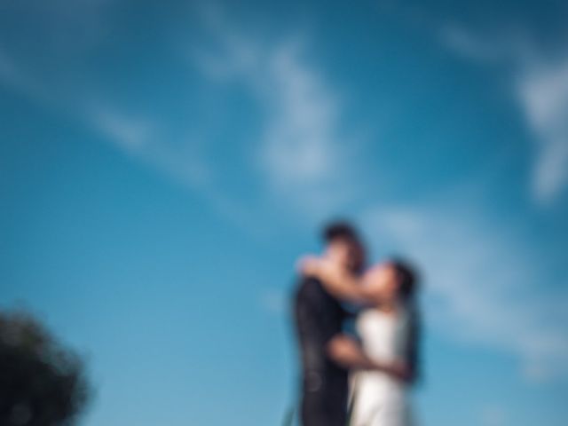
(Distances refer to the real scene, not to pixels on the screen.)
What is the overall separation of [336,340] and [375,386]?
629 mm

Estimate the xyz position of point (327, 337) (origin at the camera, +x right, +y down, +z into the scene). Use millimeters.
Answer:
(338, 960, 3875)

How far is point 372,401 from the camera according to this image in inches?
160

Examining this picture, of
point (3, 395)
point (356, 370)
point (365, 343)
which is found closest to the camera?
point (356, 370)

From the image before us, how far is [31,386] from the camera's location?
24531 millimetres

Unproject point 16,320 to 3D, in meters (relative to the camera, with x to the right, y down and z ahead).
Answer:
(-13.71, 5.53, 25.78)

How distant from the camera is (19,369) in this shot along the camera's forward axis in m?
24.5

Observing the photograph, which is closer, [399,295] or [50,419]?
[399,295]

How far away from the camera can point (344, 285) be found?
164 inches

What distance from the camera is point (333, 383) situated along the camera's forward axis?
3787 millimetres

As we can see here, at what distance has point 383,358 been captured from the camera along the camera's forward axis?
13.4 feet

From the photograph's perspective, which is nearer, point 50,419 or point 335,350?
point 335,350

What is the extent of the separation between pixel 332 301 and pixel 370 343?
0.56 m

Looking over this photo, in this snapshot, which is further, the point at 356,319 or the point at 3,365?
the point at 3,365

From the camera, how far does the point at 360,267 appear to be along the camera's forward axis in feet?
14.8

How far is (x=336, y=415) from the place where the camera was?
12.3 feet

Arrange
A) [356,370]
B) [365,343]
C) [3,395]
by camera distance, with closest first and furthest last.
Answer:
[356,370], [365,343], [3,395]

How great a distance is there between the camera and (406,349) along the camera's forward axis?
415 cm

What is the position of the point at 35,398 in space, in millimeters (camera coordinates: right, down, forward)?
(-12170, 9046, 24594)

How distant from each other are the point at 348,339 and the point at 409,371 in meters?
0.52

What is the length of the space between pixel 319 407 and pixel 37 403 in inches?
1006

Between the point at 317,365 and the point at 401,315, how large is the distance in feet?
3.11

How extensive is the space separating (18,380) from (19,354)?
123 centimetres
